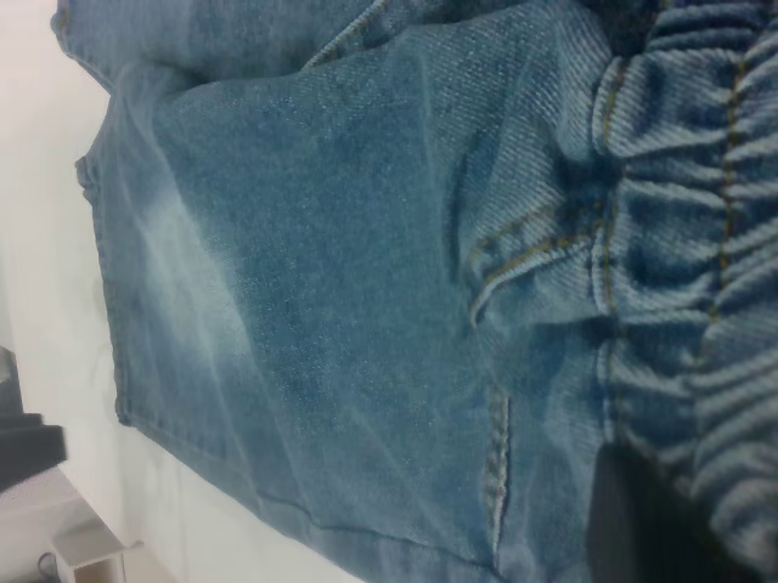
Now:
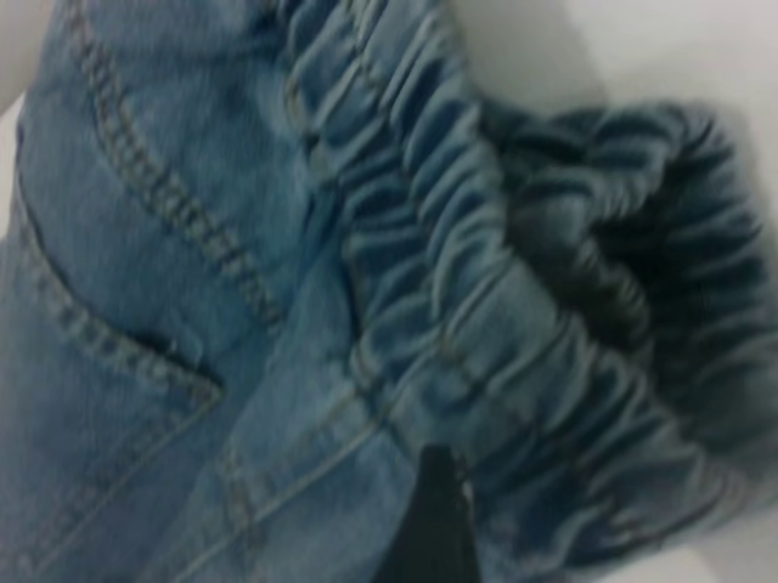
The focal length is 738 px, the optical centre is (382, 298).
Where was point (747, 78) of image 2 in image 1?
out of view
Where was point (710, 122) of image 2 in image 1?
out of view
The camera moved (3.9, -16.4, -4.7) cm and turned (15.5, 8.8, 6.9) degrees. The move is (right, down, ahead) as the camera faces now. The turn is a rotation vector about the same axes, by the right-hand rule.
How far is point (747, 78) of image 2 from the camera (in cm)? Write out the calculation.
Same point in image 1: out of view, so can't triangulate
Depth by eye ≈ 15.0 cm
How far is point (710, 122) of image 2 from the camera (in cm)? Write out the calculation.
Same point in image 1: out of view, so can't triangulate
Depth by eye ≈ 15.1 cm
